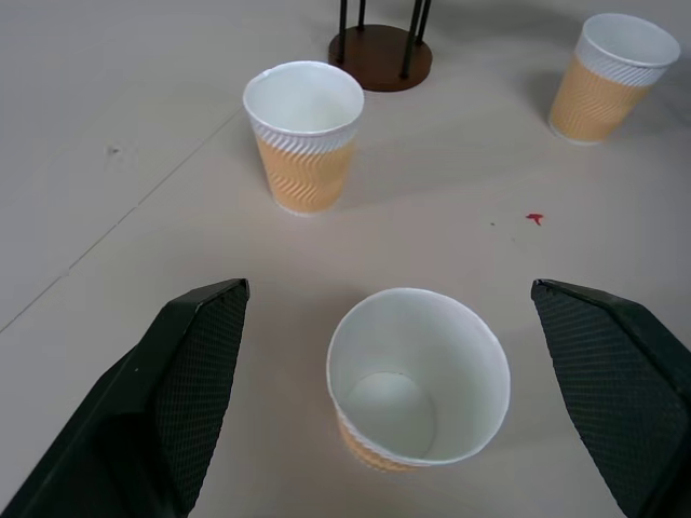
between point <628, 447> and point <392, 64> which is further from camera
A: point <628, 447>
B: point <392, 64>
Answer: B
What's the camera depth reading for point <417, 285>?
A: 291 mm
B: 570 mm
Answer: A
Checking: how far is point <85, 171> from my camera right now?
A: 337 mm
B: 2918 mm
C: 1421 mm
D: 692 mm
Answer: A
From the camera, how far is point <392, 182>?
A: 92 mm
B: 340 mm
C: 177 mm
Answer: B
